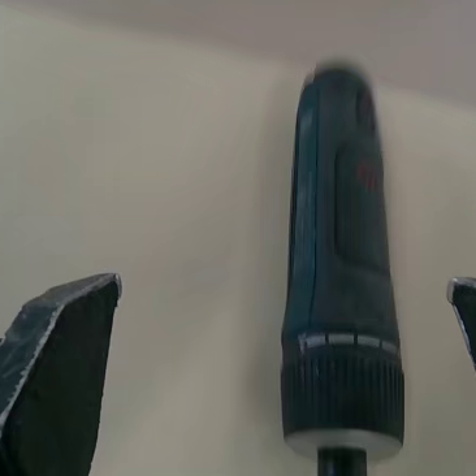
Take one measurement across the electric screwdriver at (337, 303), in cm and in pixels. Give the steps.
Physical size ≈ 3.4 cm
Opposite edges: (286, 303), (393, 303)
Size in the image = 393 - 286 = 107 px
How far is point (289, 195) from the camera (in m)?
0.22
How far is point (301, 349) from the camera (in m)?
0.15
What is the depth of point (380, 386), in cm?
14.3
